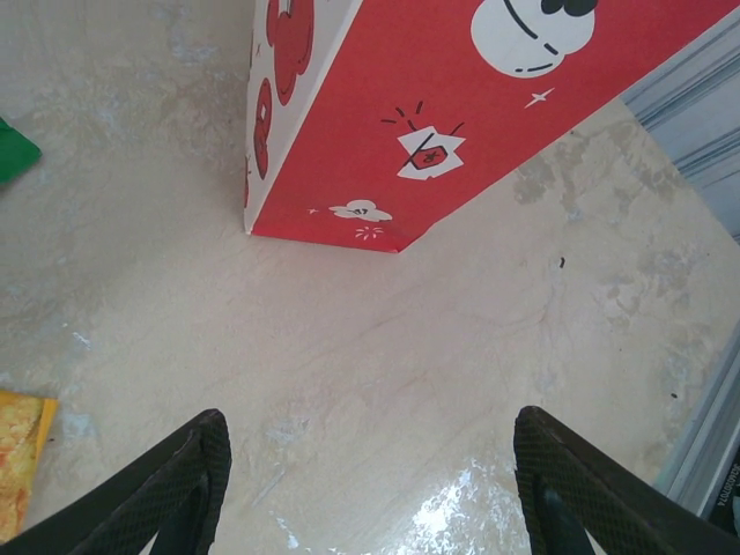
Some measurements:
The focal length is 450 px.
Input: How much distance separates the camera from point (86, 124)? Write numbers in words.
Output: two hundred seventy-seven millimetres
Input: distance from camera to point (639, 238)? Write numbers in words.
Output: four hundred thirty-one millimetres
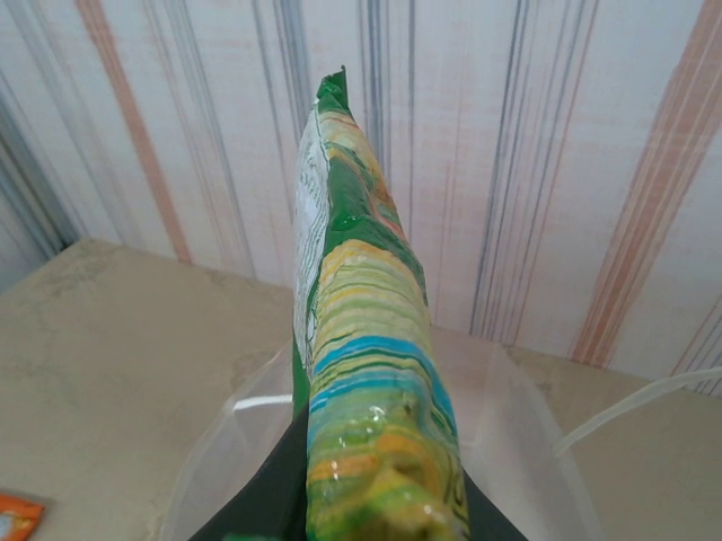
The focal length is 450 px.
Input: How much distance separates the camera from point (609, 205)? Write numbers in words.
Output: four hundred fourteen millimetres
Input: distance from camera to point (589, 178)? Write numbers in words.
Output: four hundred seven millimetres
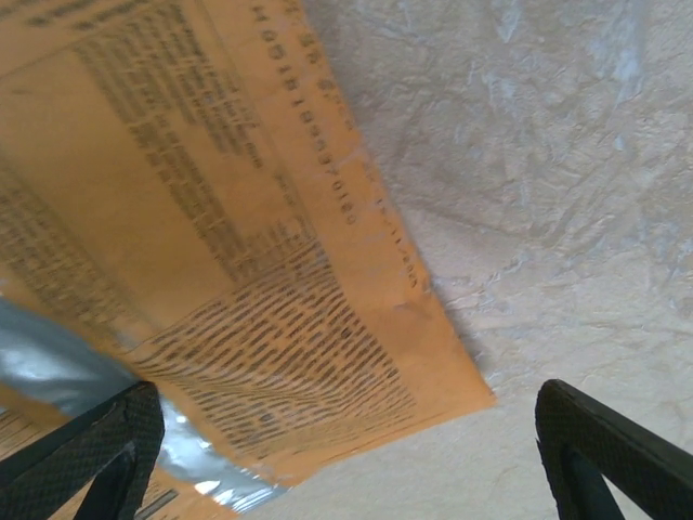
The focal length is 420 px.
Input: How much distance separates the camera from point (331, 249)? Write numbers in words.
Output: one hundred millimetres
Input: distance from camera to point (38, 452)? Write numbers in words.
Output: sixty-four millimetres
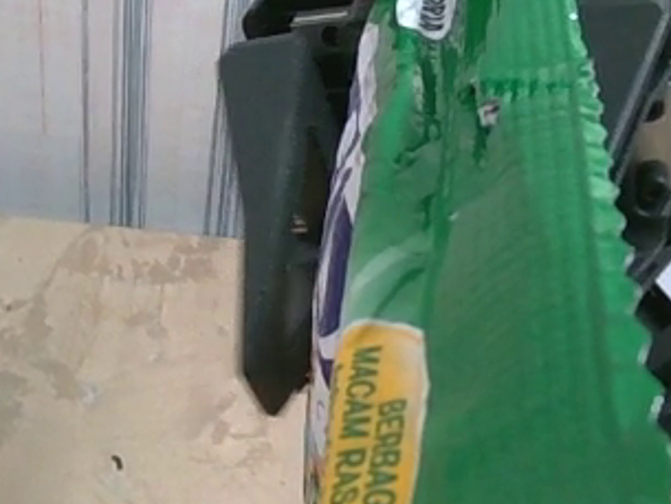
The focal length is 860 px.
Input: How much distance separates the camera from point (60, 1)? Write numbers in words.
Output: six hundred twenty-five millimetres
Input: distance from camera to point (148, 7)? Write numbers in words.
Output: six hundred thirty-one millimetres
